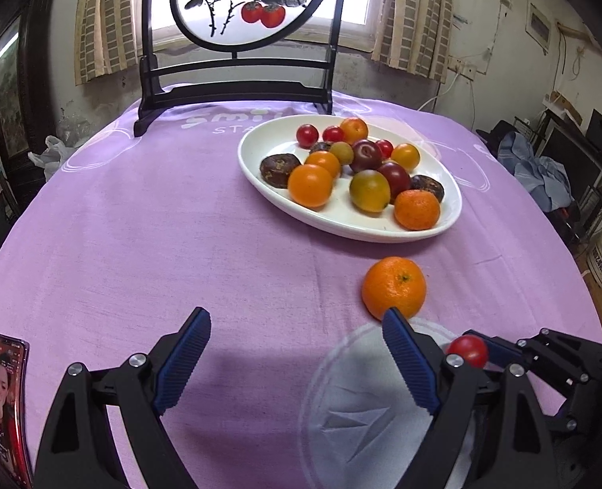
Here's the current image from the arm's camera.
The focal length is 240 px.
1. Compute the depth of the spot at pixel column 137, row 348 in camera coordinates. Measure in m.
Estimated at 0.124 m.
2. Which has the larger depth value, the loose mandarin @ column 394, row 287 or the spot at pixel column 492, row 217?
The spot at pixel column 492, row 217 is the farther one.
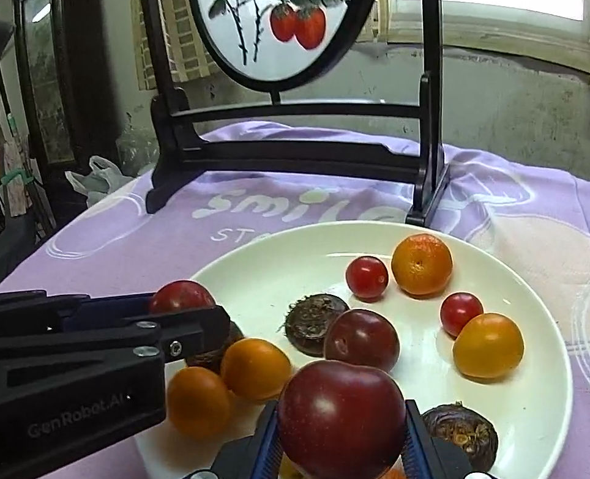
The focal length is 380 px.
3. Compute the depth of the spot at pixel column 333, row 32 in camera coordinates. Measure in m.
Estimated at 0.298 m.
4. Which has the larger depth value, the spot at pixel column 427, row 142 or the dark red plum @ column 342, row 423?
The spot at pixel column 427, row 142 is the farther one.
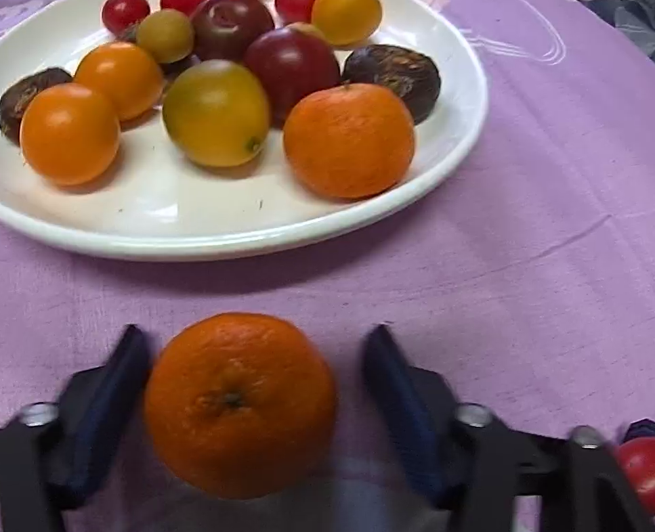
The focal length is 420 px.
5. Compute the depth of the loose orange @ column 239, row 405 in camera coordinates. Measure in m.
Estimated at 0.079 m.
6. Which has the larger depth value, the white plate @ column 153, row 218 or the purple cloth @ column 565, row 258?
The purple cloth is the farther one.
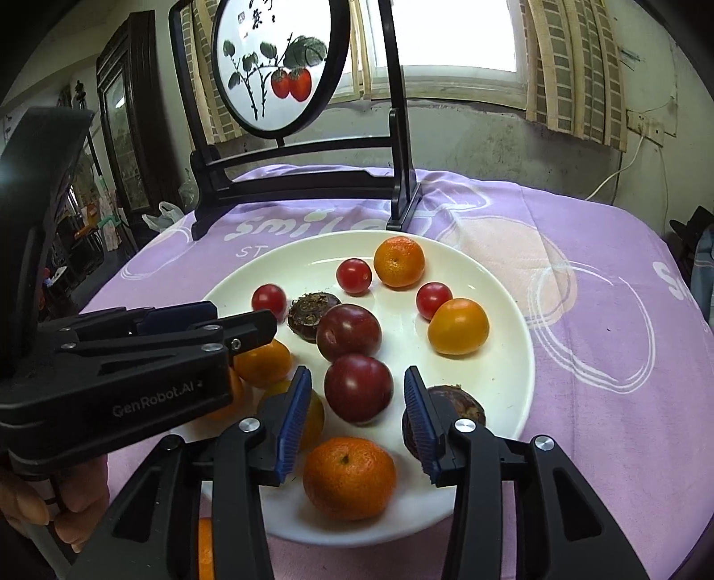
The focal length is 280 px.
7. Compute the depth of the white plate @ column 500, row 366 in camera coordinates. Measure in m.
Estimated at 0.157 m.
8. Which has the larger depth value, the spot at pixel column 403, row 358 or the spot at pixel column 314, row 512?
The spot at pixel column 403, row 358 is the farther one.
